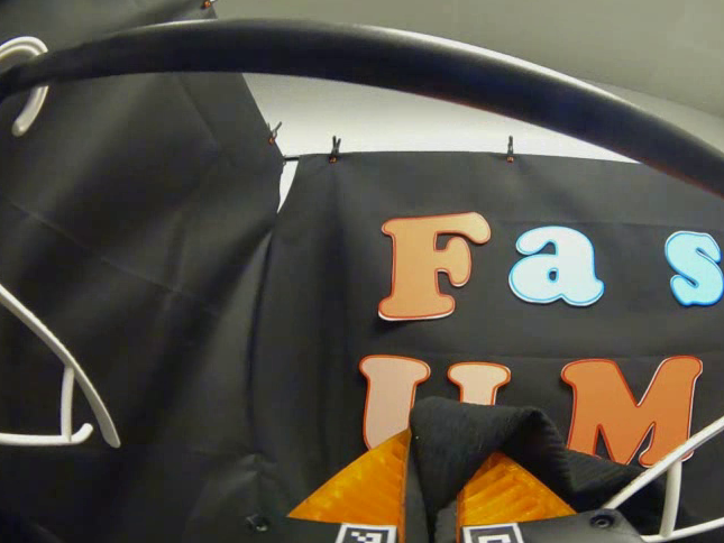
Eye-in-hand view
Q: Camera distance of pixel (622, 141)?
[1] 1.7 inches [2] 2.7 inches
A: 2
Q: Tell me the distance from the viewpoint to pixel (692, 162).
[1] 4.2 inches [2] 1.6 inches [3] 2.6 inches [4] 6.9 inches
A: 3
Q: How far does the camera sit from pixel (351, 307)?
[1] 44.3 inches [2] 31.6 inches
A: 2
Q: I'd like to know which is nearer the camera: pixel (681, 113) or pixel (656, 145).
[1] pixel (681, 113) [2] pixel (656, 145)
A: 2
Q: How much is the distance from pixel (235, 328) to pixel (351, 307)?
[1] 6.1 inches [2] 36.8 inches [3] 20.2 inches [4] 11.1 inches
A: 4
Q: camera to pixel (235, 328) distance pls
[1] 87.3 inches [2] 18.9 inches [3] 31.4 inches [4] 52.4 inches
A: 3
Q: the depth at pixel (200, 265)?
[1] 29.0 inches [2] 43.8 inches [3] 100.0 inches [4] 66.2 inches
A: 1
